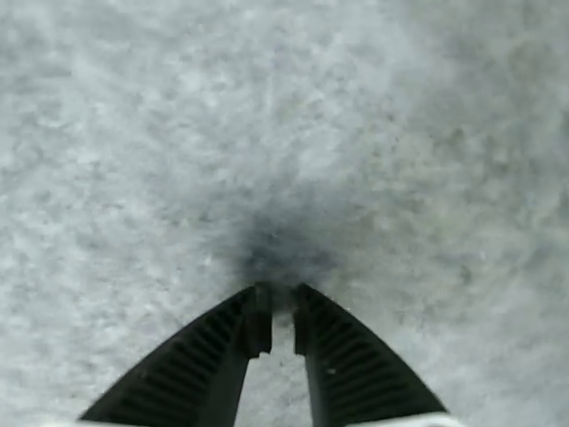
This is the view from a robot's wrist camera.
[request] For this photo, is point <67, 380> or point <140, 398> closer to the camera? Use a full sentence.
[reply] Between point <67, 380> and point <140, 398>, the one closer to the camera is point <140, 398>.
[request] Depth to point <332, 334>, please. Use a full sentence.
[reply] The distance from the camera to point <332, 334> is 104mm.
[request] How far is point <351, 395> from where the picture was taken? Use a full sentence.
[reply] Seen from the camera, point <351, 395> lies at a depth of 86mm.
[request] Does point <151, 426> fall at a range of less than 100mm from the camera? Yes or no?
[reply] Yes.
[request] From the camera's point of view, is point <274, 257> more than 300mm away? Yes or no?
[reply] No.
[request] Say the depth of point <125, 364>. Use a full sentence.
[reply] Seen from the camera, point <125, 364> lies at a depth of 148mm.
